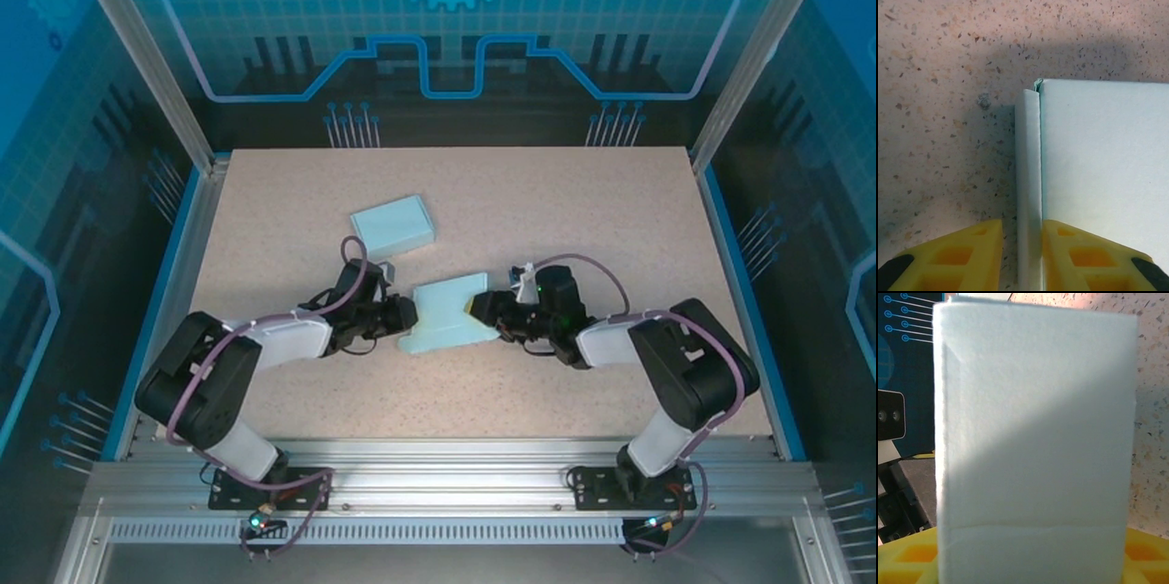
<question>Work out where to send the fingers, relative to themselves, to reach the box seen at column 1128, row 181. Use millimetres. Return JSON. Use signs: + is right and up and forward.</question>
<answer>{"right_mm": 52, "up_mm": 5, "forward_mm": 28}</answer>
